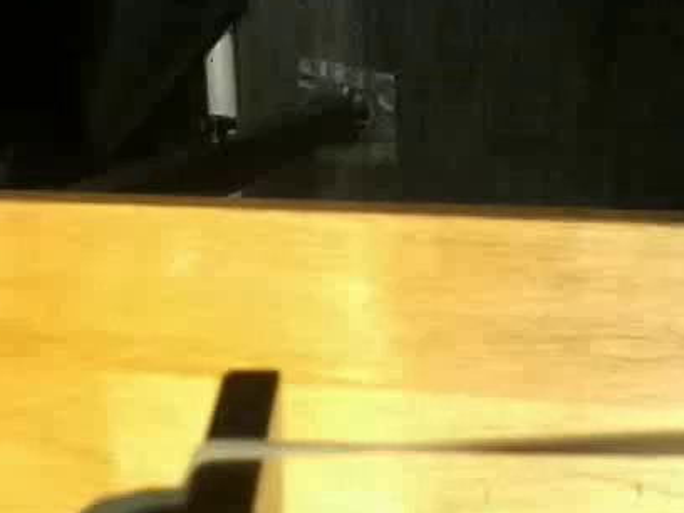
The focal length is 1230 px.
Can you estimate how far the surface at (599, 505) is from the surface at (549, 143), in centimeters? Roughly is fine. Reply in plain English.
The real-world distance between the surface at (549, 143) and the surface at (599, 505) is approximately 92 cm.
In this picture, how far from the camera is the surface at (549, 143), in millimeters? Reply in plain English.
The distance from the camera to the surface at (549, 143) is 1325 mm.
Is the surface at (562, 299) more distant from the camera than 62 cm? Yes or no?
no
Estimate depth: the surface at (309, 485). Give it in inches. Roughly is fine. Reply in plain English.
The surface at (309, 485) has a depth from the camera of 19 in.
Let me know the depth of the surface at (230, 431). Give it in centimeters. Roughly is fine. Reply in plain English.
The surface at (230, 431) lies at roughly 14 cm from the camera.
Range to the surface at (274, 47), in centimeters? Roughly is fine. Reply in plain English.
The surface at (274, 47) is at a depth of 139 cm.
